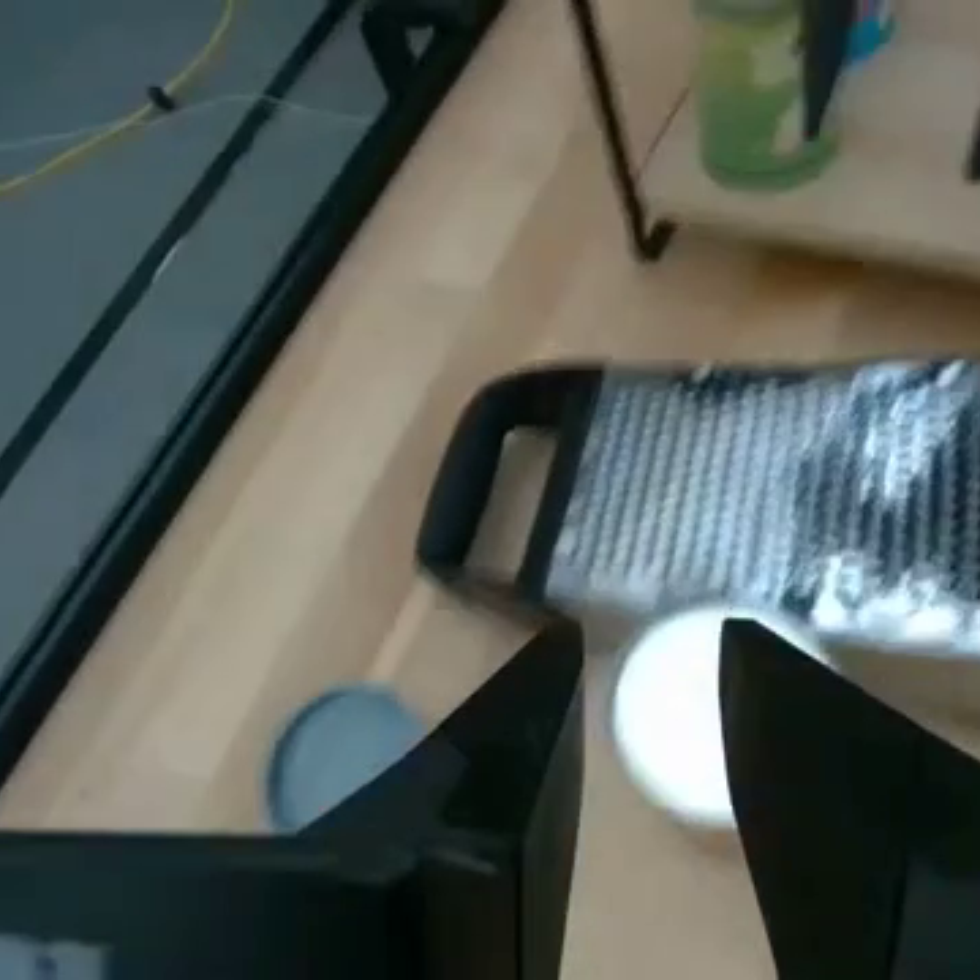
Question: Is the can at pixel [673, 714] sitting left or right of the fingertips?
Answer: Right

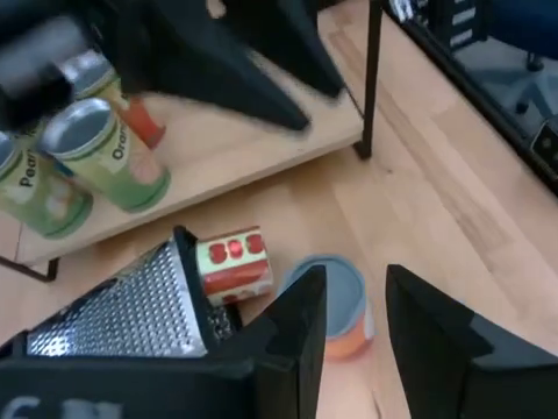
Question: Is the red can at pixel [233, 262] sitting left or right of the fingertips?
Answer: Left

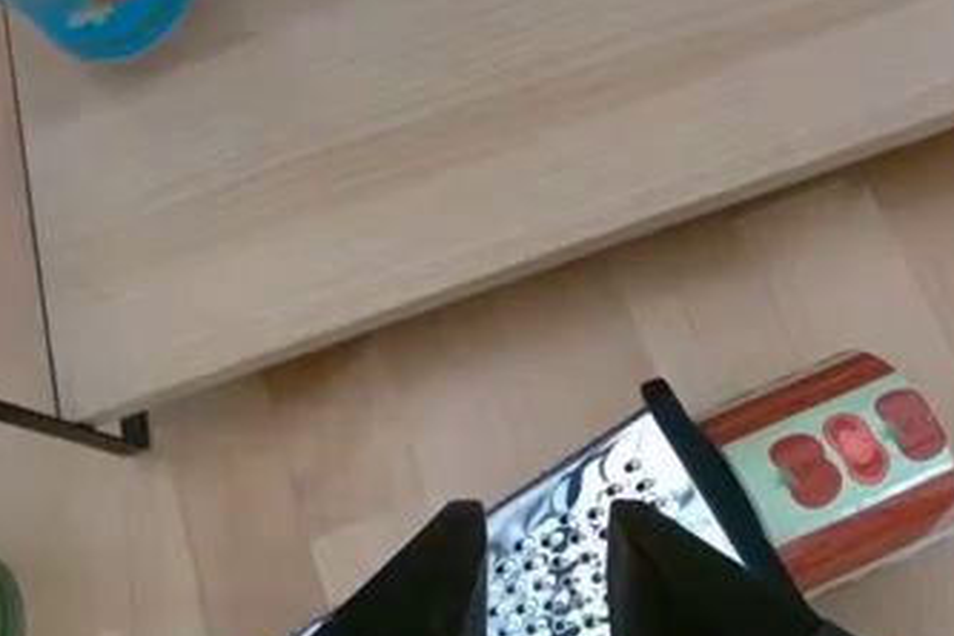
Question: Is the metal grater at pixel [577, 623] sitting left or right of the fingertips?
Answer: Right

